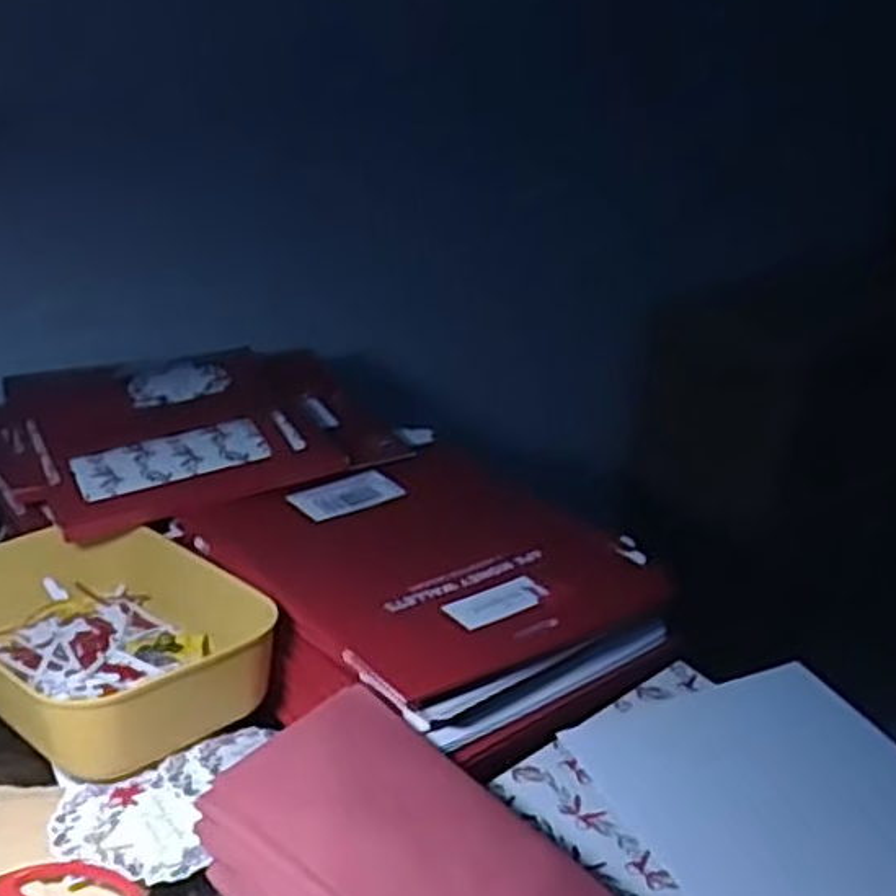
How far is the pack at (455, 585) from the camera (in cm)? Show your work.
Edges: (277, 702), (664, 584)
Real size ~ 24.2 cm
Apparent size = sqrt((664 - 277)**2 + (702 - 584)**2) = 405 px
Focal length ~ 1050 px
Depth = focal length * real size / apparent size = 1050 * 24.2 / 405 = 62.7 cm
